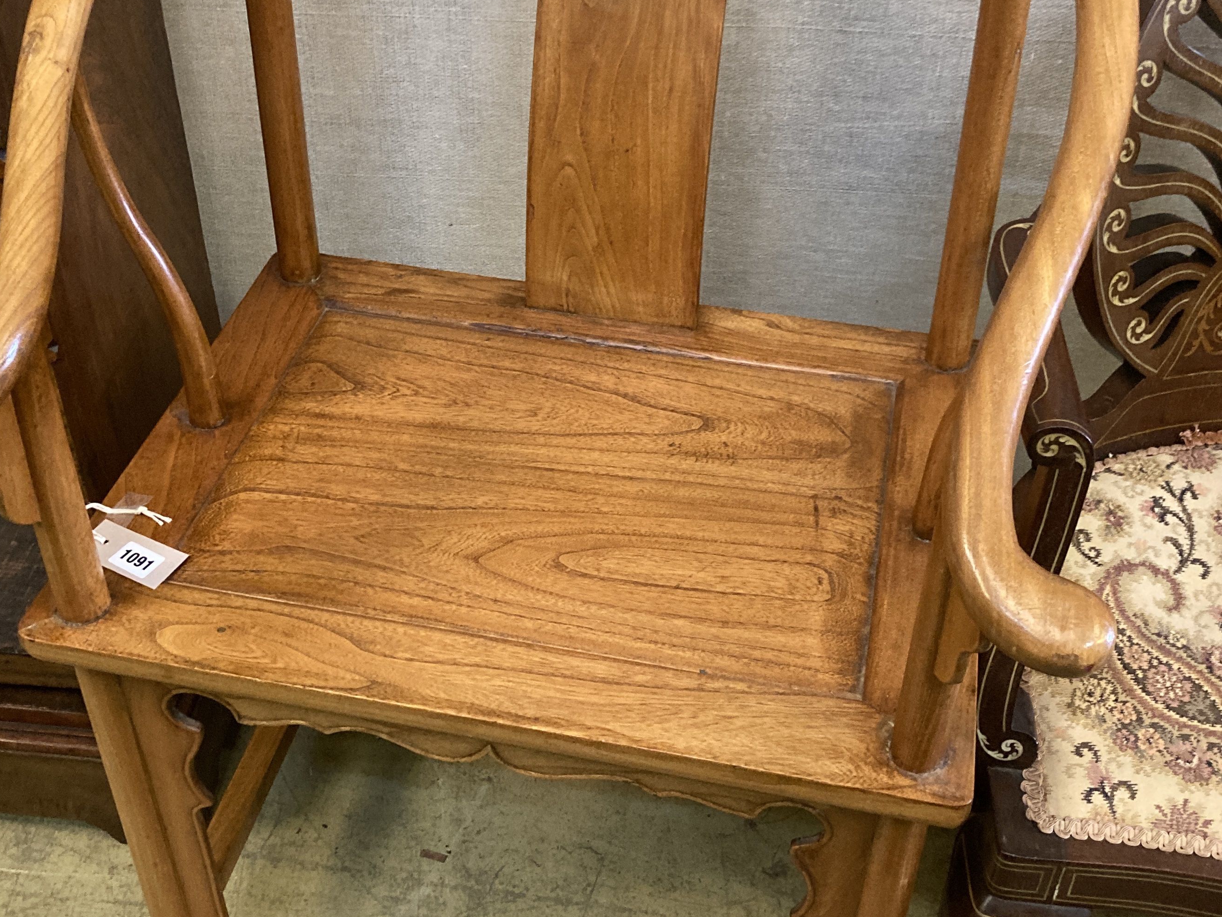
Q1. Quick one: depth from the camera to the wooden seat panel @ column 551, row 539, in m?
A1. It's roughly 1.509 m from the lens.

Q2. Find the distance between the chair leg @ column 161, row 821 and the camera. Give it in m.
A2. About 1.589 m from the camera.

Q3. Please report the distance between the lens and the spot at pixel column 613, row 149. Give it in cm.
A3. Estimated at 160.2 cm.

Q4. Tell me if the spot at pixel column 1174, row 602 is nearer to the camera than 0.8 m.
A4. No

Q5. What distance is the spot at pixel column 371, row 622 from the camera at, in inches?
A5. Roughly 57.1 in.

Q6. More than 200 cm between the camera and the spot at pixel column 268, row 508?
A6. No

